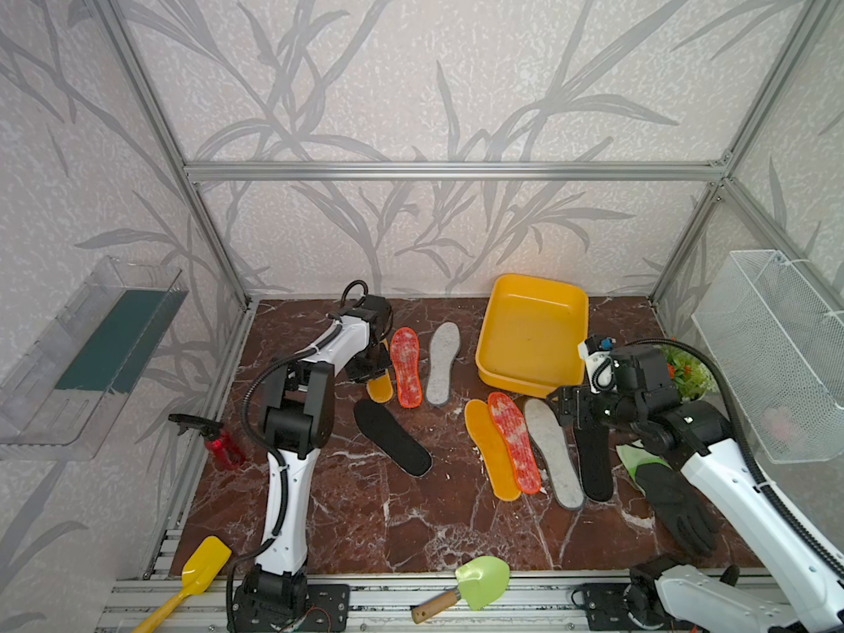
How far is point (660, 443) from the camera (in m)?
0.53
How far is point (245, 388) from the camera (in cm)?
104.4
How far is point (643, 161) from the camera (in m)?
0.96
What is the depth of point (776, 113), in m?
0.85
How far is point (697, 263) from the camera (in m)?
1.10
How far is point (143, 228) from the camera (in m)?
0.86
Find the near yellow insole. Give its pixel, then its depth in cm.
(478, 419), 98.4 cm
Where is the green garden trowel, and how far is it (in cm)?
(480, 581), 77.6 cm
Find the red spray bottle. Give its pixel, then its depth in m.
(226, 457), 0.904 m
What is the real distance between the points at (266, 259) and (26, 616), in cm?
82.7
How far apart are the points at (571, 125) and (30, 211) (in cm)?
94.7
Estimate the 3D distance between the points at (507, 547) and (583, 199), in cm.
79.1
